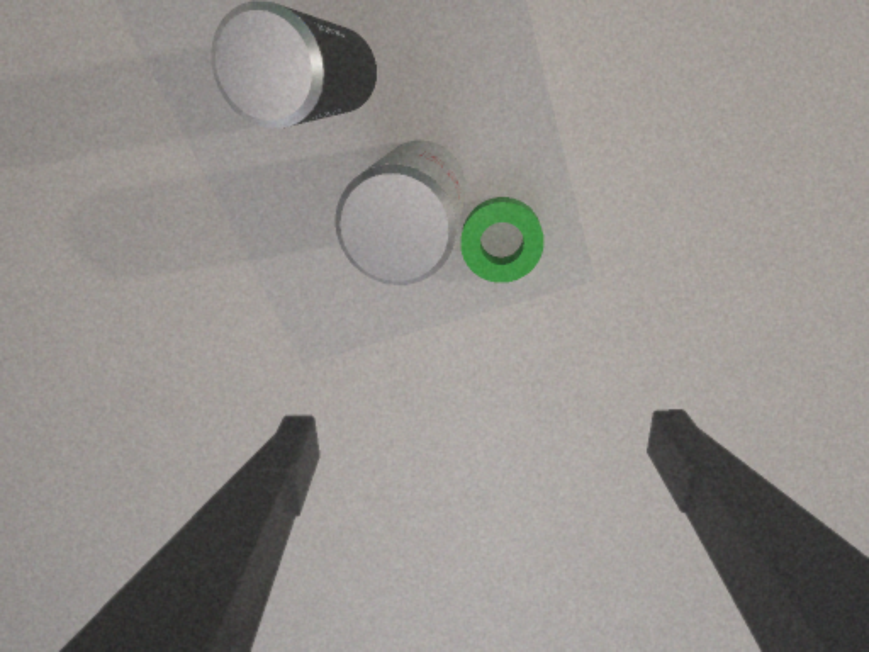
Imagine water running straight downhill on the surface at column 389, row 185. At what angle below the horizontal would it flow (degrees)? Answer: 0
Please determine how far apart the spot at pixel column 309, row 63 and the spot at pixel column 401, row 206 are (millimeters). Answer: 77
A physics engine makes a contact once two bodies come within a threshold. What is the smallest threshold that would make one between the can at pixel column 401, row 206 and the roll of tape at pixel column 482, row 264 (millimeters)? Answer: 8
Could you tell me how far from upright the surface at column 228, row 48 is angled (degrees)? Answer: 90
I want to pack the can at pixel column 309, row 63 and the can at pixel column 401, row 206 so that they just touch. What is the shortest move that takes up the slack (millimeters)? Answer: 35
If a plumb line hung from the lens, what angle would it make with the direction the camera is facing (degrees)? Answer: 26
